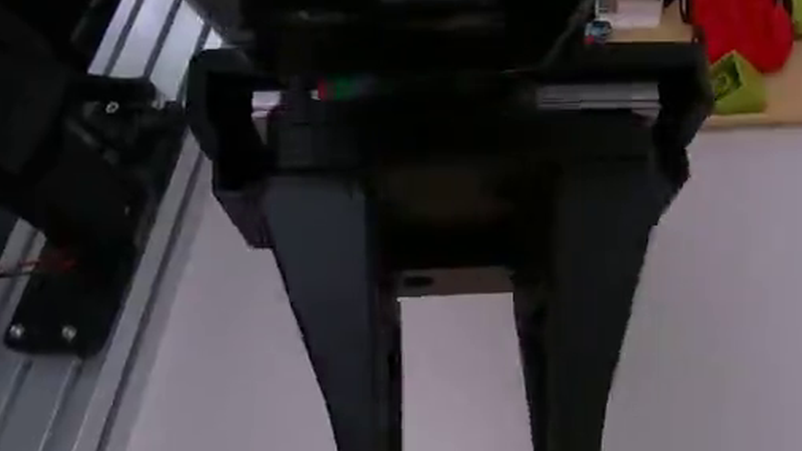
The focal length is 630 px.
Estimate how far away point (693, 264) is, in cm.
38.4
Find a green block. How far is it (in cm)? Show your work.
Pixel: (739, 86)
Edge pixels: (734, 52), (740, 114)
Size in the image = √((740 - 734)² + (114 - 52)²) = 62 px
Physical size ≈ 3.9 cm
Distance = focal length × physical size / size in the image = 630 × 3.9 / 62 = 39.6 cm
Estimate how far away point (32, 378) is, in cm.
40.0
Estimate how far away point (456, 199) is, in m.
0.13
